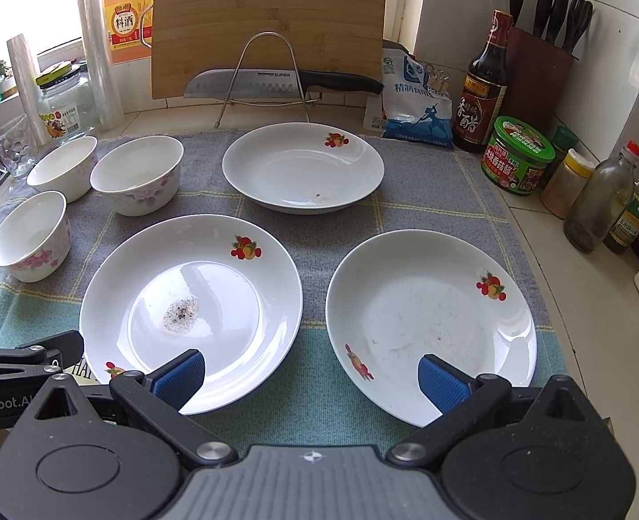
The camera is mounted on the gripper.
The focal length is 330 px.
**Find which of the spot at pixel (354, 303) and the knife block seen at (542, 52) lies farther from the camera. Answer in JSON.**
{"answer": "knife block seen at (542, 52)"}

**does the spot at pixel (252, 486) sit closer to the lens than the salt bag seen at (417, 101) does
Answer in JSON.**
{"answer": true}

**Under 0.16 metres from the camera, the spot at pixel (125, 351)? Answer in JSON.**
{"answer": false}

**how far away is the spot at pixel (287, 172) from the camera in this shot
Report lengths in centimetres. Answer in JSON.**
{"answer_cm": 41.0}

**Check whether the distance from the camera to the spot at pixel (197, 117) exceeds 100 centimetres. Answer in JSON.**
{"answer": false}

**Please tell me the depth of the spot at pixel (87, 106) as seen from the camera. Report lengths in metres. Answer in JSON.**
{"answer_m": 0.447}

